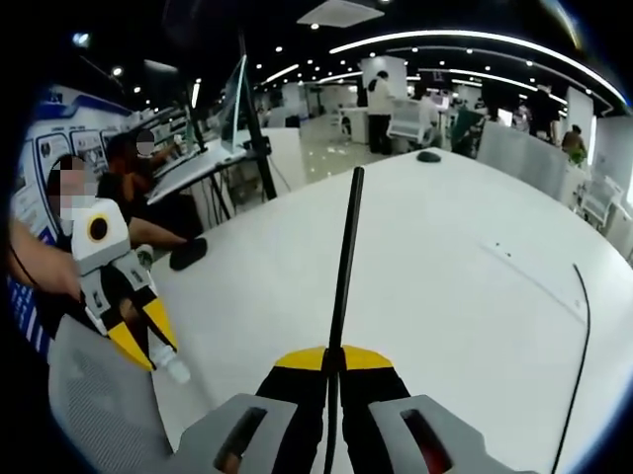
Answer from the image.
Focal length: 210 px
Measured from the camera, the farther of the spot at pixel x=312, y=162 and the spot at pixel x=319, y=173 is the spot at pixel x=312, y=162.
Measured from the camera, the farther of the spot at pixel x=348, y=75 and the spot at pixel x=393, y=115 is the spot at pixel x=348, y=75.
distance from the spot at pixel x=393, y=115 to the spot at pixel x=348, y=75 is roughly three hundred eighty-one centimetres
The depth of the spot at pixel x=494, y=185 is fifty-one centimetres.
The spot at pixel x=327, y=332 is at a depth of twenty-four centimetres.
